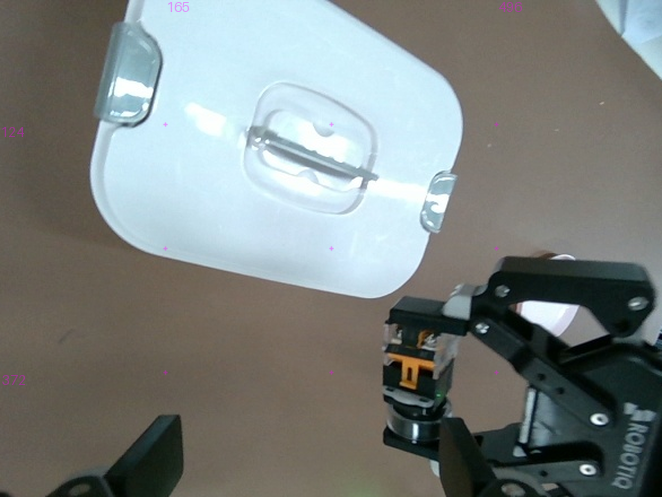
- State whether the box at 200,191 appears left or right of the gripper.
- left
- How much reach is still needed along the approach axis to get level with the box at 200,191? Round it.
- ~19 cm
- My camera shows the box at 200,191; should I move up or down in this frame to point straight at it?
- up
